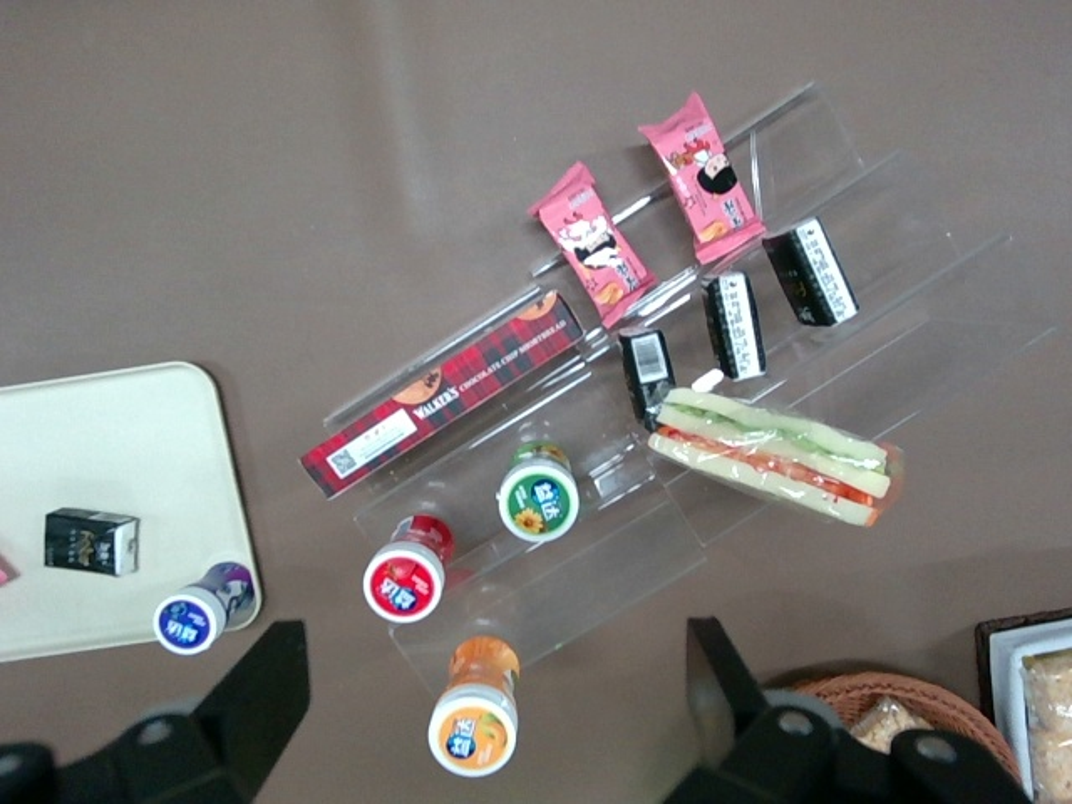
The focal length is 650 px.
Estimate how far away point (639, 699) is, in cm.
64.3
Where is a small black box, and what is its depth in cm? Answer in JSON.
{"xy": [84, 540], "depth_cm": 59.6}
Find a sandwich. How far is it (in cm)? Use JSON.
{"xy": [788, 456], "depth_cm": 37.9}
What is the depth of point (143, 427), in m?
0.608
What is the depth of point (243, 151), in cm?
57.4
